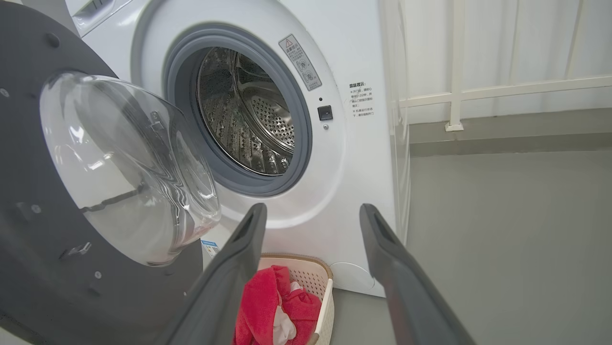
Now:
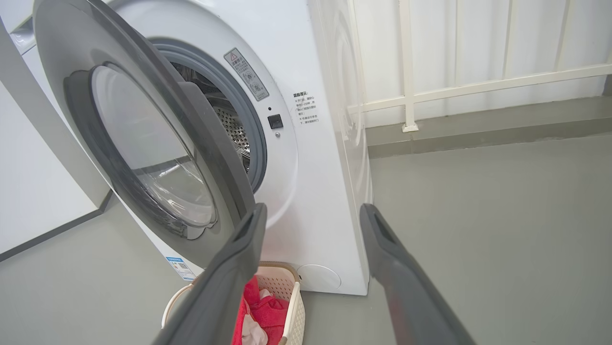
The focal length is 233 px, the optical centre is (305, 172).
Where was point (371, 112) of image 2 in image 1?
[414, 108]
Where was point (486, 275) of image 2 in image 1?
[533, 293]
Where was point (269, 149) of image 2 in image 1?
[315, 141]
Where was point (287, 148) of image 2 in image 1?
[334, 141]
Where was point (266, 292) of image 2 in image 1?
[296, 285]
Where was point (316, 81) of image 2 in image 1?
[377, 72]
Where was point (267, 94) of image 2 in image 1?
[319, 83]
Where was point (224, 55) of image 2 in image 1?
[279, 42]
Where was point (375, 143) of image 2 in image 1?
[416, 141]
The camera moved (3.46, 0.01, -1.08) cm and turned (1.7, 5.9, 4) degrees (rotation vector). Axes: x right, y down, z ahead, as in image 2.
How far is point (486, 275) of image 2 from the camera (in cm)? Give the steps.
In image 1: (533, 293)
Lens distortion: too large to triangulate
Depth ≈ 49.0 cm
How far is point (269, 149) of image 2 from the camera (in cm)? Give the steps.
In image 1: (315, 141)
Lens distortion: small
With the camera's turn undone = (315, 141) rotated by (-1.7, -5.9, -4) degrees = (289, 148)
Disparity in x = 289 − 269 = 20 px
Pixels from centre = 289 − 305 = -16 px
Depth = (focal length × move right − pixels from centre × move ahead) / disparity = (233 × 3.46 − (-16) × (-1.08)) / 20 = (806.18 − 17.28) / 20 = 788.9 / 20 = 39.4 cm
